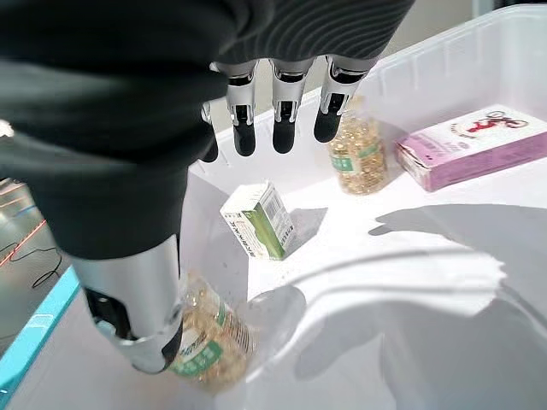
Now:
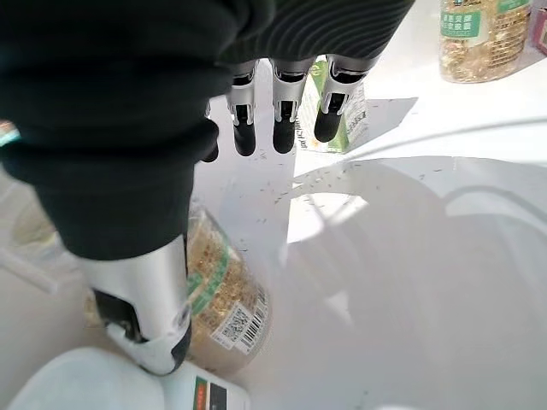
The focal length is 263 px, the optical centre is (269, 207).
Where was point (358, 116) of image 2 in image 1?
[288, 229]
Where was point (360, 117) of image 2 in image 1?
[289, 230]
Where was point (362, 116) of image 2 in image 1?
[291, 229]
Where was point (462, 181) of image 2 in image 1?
[355, 281]
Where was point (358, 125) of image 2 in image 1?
[289, 236]
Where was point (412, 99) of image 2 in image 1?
[324, 209]
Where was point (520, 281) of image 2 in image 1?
[385, 356]
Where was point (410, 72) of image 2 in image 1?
[321, 186]
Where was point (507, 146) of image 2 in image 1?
[379, 250]
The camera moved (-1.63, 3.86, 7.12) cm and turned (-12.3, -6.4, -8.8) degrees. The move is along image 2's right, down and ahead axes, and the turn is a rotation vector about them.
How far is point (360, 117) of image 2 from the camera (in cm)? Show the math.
In image 1: (289, 230)
Lens distortion: small
With the camera's turn undone = (289, 230) rotated by (12.3, 6.4, 8.8) degrees = (320, 179)
Parallax in y = 179 − 117 = 62 px
Pixels from centre = 179 − 207 = -28 px
Depth = (focal length × move down − pixels from centre × move ahead) ÷ parallax = (263 × 3.86 − (-28) × 7.12) ÷ 62 = (1015.18 − (-199.36)) ÷ 62 = 1214.54 ÷ 62 = 19.6 cm
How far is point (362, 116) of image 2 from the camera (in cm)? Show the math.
In image 1: (291, 229)
Lens distortion: small
With the camera's turn undone = (291, 229) rotated by (12.3, 6.4, 8.8) degrees = (322, 178)
Parallax in y = 178 − 116 = 62 px
Pixels from centre = 178 − 207 = -29 px
Depth = (focal length × move down − pixels from centre × move ahead) ÷ parallax = (263 × 3.86 − (-29) × 7.12) ÷ 62 = (1015.18 − (-206.48)) ÷ 62 = 1221.66 ÷ 62 = 19.7 cm
